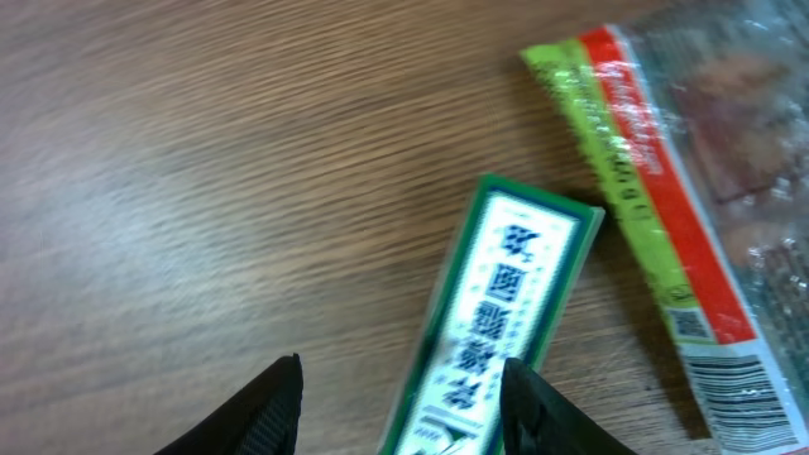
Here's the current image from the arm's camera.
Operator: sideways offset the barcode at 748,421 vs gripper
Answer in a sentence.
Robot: The TCP must translate sideways to align with the barcode at 748,421, by 96 millimeters to the right.
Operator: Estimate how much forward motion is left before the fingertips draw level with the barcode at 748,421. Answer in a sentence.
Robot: The fingertips would come level with the barcode at 748,421 after a forward move of 8 millimeters.
